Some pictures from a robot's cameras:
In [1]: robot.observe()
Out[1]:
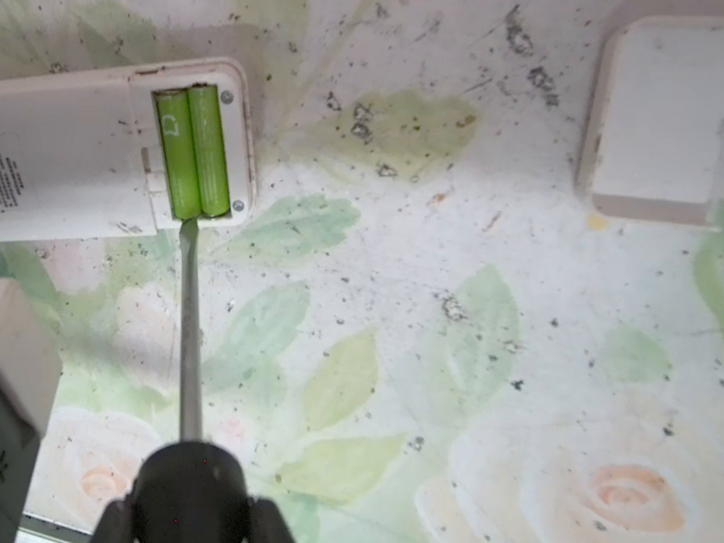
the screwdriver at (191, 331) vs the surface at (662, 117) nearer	the screwdriver at (191, 331)
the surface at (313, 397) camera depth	0.22 m
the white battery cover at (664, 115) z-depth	0.19 m
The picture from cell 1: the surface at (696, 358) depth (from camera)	0.22 m
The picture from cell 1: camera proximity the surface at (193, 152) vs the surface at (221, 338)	the surface at (193, 152)
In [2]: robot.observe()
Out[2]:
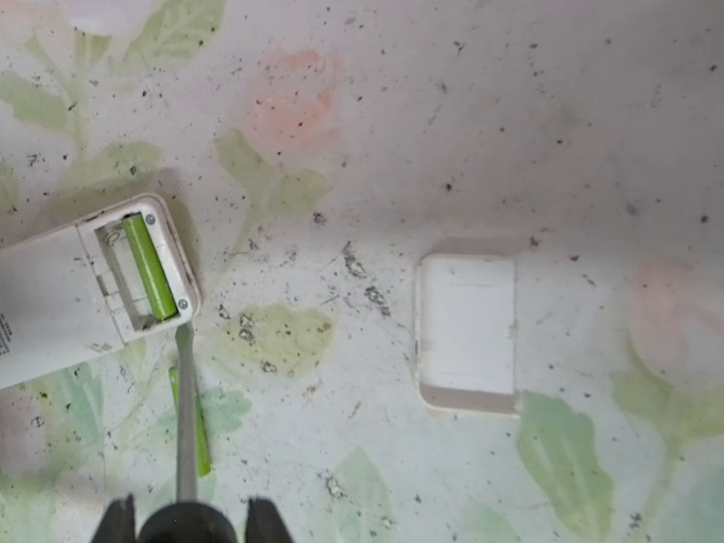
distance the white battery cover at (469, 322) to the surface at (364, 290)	0.04 m
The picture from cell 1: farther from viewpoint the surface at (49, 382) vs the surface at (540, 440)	the surface at (540, 440)
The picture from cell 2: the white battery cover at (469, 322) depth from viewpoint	0.23 m
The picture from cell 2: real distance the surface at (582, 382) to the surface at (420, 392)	0.06 m
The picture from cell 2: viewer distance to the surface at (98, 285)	0.20 m
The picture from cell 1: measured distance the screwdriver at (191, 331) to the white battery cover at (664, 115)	0.15 m
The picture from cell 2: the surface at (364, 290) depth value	0.23 m
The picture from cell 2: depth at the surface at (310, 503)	0.23 m
